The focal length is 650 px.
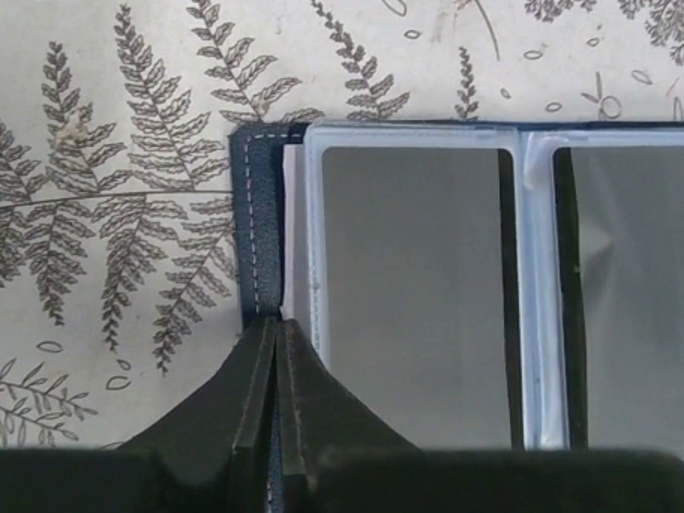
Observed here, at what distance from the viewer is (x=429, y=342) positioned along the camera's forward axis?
0.519 ft

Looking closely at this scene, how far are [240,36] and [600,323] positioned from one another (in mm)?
117

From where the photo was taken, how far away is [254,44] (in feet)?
0.503

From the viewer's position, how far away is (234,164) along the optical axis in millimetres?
150

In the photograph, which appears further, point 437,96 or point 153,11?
point 437,96

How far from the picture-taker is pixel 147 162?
0.144 meters

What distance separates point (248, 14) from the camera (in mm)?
153

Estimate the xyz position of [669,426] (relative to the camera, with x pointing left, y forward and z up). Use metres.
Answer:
(-0.088, 0.181, -0.046)

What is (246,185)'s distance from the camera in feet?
0.492

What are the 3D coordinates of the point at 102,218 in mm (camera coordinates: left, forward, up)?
(54, 140, 9)

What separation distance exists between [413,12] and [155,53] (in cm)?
6.8

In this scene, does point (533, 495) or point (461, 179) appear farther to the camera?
point (461, 179)

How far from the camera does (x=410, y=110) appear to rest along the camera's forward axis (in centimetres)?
16.8

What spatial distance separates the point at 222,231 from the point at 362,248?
0.033 m

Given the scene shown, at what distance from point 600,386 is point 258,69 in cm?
11.9

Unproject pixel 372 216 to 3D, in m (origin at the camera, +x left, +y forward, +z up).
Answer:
(-0.007, 0.154, 0.009)

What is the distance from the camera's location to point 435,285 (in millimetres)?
159

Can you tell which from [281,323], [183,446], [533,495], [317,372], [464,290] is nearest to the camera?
[533,495]

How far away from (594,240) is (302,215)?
3.12 inches

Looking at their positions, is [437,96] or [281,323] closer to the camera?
[281,323]

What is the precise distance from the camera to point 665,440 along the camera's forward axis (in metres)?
0.181

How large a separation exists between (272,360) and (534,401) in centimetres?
8.2

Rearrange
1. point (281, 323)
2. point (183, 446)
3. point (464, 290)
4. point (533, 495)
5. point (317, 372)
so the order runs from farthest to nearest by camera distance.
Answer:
point (464, 290) > point (281, 323) > point (317, 372) > point (183, 446) > point (533, 495)
